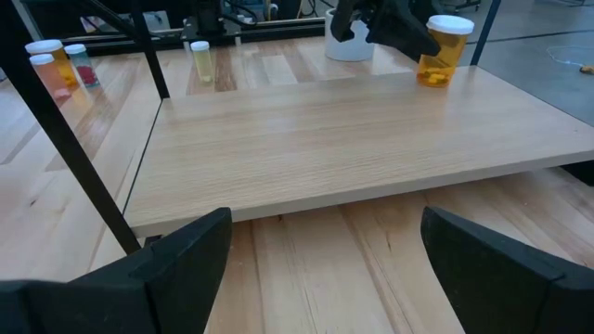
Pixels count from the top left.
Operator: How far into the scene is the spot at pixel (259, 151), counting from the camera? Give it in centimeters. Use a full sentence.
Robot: Measured from the camera, the spot at pixel (259, 151) is 27.5 cm away.
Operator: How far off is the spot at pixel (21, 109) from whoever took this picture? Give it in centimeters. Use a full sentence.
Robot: The distance between the lens and the spot at pixel (21, 109) is 43.7 cm.
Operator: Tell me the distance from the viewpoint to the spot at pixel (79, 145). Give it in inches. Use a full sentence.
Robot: The spot at pixel (79, 145) appears at a camera distance of 5.9 in.
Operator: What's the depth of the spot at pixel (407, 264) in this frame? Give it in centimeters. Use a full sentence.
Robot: Relative to the camera, the spot at pixel (407, 264) sits at a depth of 23.2 cm.
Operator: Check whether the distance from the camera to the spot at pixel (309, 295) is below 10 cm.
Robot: no
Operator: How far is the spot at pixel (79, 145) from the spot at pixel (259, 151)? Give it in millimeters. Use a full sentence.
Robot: Going straight from the spot at pixel (79, 145) to the spot at pixel (259, 151) covers 146 mm.
